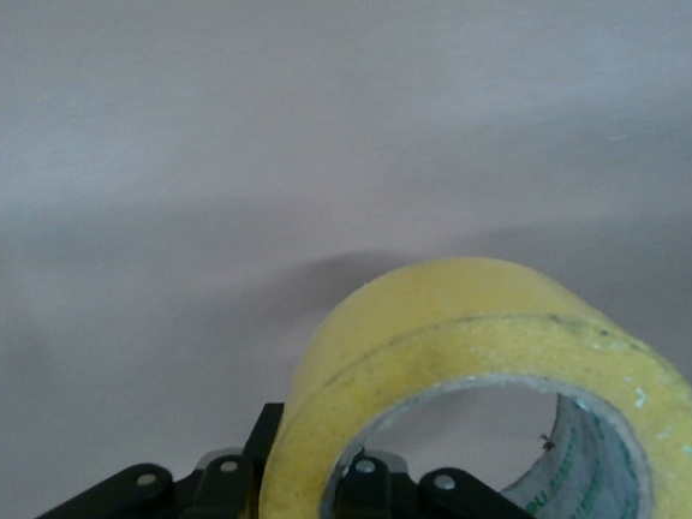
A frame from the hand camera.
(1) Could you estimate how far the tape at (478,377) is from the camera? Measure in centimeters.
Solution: 10.1 centimeters
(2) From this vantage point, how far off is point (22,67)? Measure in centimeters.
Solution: 19.6 centimeters
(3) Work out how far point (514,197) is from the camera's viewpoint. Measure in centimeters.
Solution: 20.9 centimeters
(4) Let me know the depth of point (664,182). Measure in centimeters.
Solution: 20.8 centimeters
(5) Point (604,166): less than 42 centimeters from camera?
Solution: Yep
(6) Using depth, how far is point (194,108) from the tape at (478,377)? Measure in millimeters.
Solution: 164 millimeters
